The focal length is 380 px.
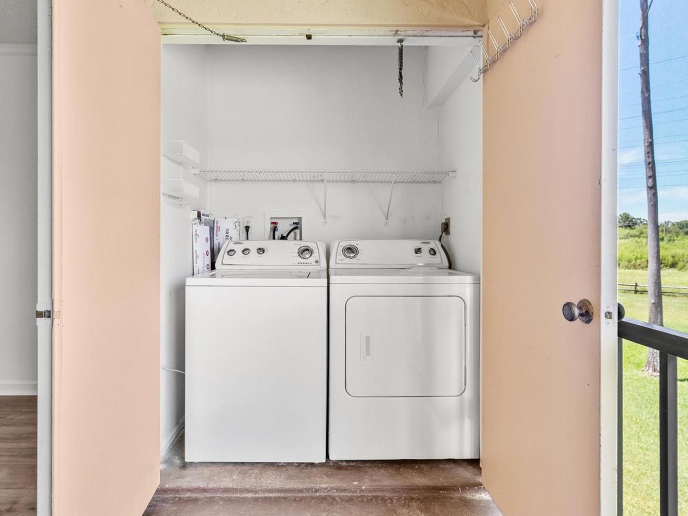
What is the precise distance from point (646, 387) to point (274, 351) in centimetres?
137

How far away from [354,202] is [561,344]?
1755 millimetres

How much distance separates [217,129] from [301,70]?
2.36 ft

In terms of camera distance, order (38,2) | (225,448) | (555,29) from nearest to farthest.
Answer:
(38,2)
(555,29)
(225,448)

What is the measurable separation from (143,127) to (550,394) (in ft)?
5.51

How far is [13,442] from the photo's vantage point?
0.99 m

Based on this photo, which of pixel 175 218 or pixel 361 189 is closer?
pixel 175 218

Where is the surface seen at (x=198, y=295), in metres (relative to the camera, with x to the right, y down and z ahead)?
(-0.70, 0.18, 1.77)

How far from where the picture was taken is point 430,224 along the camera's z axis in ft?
8.79

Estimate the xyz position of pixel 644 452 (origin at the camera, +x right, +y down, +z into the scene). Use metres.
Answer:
(0.91, 0.59, 1.19)

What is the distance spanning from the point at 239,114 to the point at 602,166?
2.23 m

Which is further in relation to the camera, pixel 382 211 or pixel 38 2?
pixel 382 211

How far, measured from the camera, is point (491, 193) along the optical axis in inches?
62.0

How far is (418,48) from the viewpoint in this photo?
2.62 m

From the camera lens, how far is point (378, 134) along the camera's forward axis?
8.67 feet

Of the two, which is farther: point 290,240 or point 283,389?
point 290,240

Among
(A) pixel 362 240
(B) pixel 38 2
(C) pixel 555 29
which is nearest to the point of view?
(B) pixel 38 2

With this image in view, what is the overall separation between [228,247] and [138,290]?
99cm

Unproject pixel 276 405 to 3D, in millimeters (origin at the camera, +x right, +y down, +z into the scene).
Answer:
(-327, 709, 1793)

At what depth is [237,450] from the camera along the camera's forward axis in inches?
70.2

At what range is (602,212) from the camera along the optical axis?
37.8 inches

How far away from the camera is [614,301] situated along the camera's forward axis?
0.96m

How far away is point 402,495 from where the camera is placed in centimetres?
168
